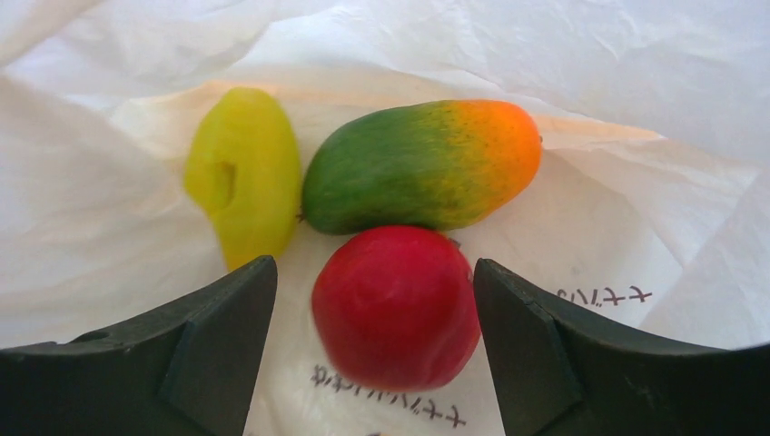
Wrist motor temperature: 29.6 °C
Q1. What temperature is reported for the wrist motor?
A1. The reported wrist motor temperature is 29.6 °C.

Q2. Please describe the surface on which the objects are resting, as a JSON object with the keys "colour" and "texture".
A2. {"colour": "white", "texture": "creased"}

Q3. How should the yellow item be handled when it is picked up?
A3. It should be grasped gently around its body with light, even pressure so that it is not bruised or dented.

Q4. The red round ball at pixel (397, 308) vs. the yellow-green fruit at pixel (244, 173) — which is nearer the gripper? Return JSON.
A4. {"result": "red round ball"}

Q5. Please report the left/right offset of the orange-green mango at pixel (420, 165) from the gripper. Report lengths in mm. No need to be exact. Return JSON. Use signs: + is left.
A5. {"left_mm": -20}

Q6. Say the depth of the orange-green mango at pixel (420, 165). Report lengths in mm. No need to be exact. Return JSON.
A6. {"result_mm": 177}

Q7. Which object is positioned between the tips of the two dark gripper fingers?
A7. The red, rounded object is positioned between the tips of the two gripper fingers.

